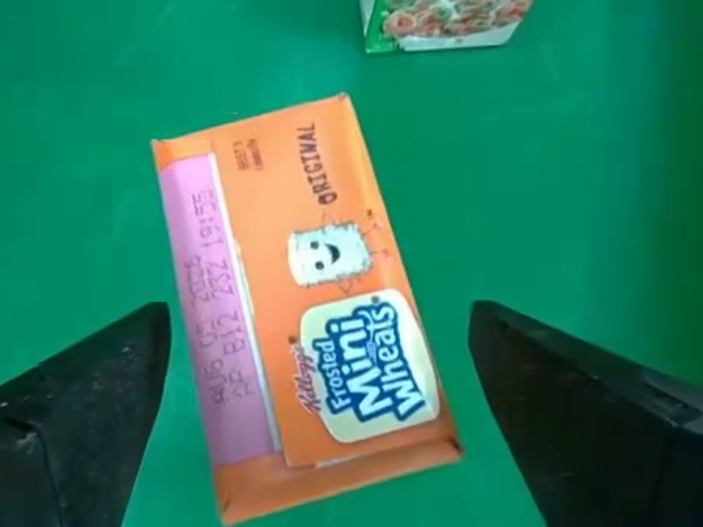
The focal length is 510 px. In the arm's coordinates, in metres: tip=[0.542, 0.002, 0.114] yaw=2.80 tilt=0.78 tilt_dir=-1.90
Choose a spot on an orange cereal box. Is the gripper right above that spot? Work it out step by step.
Orange cereal box: pixel (311, 316)
Going straight down, the gripper lands at: (332, 330)
Error right in the picture ≈ -0.005 m
Error up in the picture ≈ -0.003 m
Picture right, in the arm's axes = (cos(yaw), sin(yaw)) = (cos(2.80), sin(2.80)) = (-0.942, 0.335)
Picture up, in the arm's axes = (-sin(yaw), cos(yaw)) = (-0.335, -0.942)
Move = error right × picture right + error up × picture up = -0.005 × (-0.942, 0.335) + (-0.003) × (-0.335, -0.942) = (0.006, 0.001) m
Goal = tip + move = (0.542, 0.002) + (0.006, 0.001) = (0.548, 0.003) m
Distance to move = √(0.006² + 0.001²) = 0.006 m
Lined up (within 0.02 m)? 0.006 < 0.02, so yes
